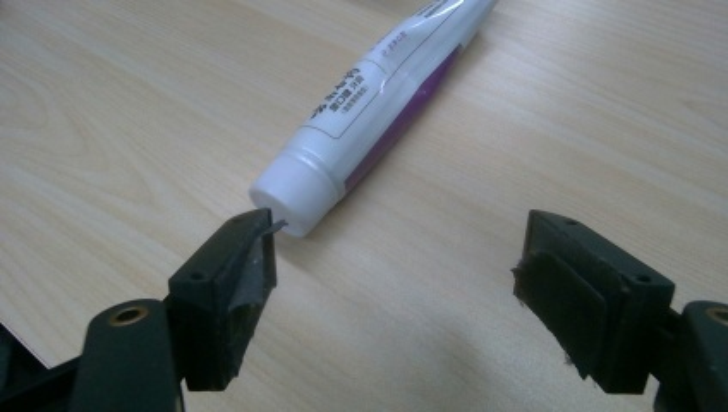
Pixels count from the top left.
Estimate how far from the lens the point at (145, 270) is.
approx. 5.5 inches
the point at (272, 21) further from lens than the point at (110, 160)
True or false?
true
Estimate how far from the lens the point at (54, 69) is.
approx. 7.8 inches
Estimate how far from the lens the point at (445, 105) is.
approx. 7.3 inches
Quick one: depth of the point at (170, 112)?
approx. 7.2 inches
